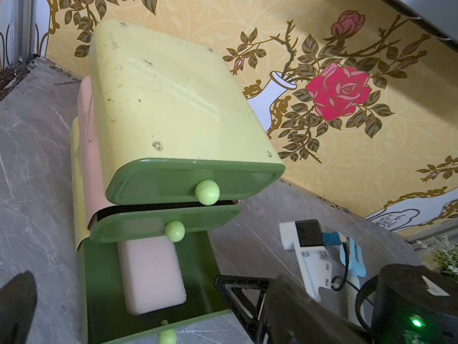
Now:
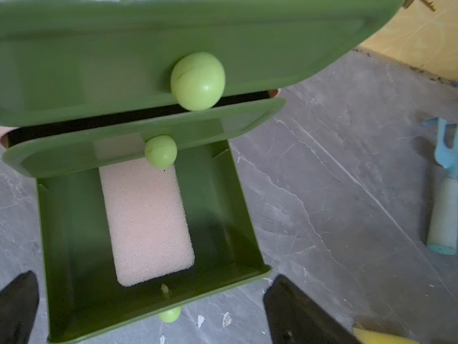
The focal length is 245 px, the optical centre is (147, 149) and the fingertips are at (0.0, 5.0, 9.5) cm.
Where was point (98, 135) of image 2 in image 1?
[149, 215]
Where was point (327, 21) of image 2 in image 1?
[257, 174]
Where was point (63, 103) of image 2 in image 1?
[148, 195]
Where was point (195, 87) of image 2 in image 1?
[207, 194]
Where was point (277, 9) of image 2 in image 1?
[239, 169]
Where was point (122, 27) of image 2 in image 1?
[188, 169]
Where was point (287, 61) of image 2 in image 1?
[243, 187]
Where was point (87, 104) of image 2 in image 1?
[157, 197]
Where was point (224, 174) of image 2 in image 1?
[204, 255]
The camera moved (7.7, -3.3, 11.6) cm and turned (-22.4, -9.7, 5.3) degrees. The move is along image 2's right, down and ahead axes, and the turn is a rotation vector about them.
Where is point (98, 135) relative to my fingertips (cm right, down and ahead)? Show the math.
Match in image 1: (149, 215)
Lens distortion: small
Corrected for the turn = (149, 215) rotated by (22.4, 9.7, -5.3) degrees = (192, 115)
Shift in x = 192 - 98 = 94 px
Pixels from centre = 192 - 147 = 45 px
Depth = (focal length * move right - pixels from centre * move ahead) / shift = (245 * 7.7 - 45 * 11.6) / 94 = (1886.5 - 522) / 94 = 1364.5 / 94 = 14.5 cm
Right of the camera = (x - centre x) * depth / focal length = (98 - 147) * 14.5 / 245 = -2.9 cm
Down from the camera = (y - centre y) * depth / focal length = (135 - 149) * 14.5 / 245 = -0.8 cm
From the fingertips = (right, down, depth) - fingertips = (-2.9, -0.8, 14.5) - (0.0, 5.0, 9.5) = (-2.9, -5.8, 5.0) cm
Would the fingertips close on that exact spot? no
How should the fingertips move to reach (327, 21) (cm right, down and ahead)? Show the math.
Match in image 1: (257, 174)
Lens distortion: small, but non-square pixels can throw off triangulation
Estimated depth: about 10.4 cm
Right of the camera: about 7.7 cm
Down from the camera: about -5.1 cm
From the fingertips = (right, down, depth) - fingertips = (7.7, -5.1, 10.4) - (0.0, 5.0, 9.5) = (7.7, -10.1, 0.9) cm
Would the fingertips close on that exact spot? no
